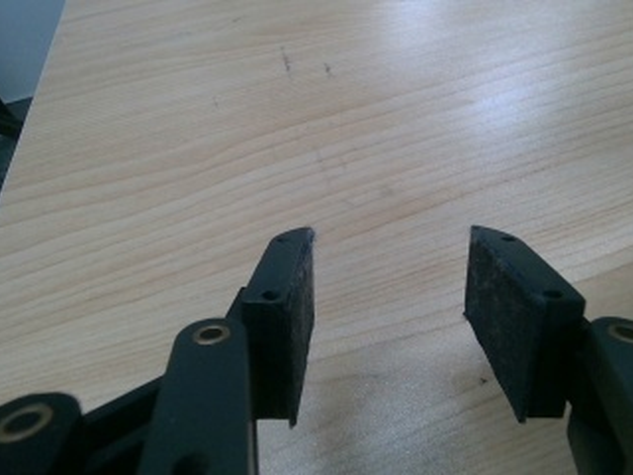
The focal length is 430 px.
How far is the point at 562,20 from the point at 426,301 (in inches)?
8.03

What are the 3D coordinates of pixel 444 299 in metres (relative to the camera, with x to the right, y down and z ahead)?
(0.042, 0.021, 0.140)

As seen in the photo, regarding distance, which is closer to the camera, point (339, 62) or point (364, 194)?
point (364, 194)

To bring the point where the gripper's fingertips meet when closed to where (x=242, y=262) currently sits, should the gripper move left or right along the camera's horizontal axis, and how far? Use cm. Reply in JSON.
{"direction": "left", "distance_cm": 4.5}

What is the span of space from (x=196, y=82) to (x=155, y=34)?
0.08m

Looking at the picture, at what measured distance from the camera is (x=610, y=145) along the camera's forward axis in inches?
6.71

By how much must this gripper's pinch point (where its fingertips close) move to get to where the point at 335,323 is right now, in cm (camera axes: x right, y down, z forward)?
(-1.1, 2.1, 2.9)

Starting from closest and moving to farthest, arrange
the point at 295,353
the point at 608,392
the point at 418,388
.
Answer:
the point at 608,392, the point at 295,353, the point at 418,388

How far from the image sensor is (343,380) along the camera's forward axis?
0.13m

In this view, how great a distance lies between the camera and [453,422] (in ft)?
0.38

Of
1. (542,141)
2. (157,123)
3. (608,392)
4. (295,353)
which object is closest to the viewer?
(608,392)

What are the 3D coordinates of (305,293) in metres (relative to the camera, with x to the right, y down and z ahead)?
(-0.002, 0.012, 0.093)

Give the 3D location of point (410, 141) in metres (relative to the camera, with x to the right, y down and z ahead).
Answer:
(0.043, -0.043, 0.191)

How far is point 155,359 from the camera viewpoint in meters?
0.14

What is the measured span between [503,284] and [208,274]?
112mm

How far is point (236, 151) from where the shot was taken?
206mm

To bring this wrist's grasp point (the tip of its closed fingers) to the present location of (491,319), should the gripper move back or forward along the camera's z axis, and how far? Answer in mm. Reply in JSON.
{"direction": "back", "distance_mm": 23}

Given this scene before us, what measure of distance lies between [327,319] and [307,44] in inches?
7.36

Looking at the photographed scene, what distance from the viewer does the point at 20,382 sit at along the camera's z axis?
0.15 meters

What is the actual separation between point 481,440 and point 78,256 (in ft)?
0.54

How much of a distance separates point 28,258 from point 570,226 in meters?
0.21

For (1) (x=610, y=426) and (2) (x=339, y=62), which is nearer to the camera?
(1) (x=610, y=426)

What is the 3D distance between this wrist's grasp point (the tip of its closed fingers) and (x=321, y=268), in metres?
0.05

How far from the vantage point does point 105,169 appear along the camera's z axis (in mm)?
215

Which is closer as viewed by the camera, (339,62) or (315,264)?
(315,264)

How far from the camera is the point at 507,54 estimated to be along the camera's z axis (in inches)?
8.75

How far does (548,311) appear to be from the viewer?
0.07 meters
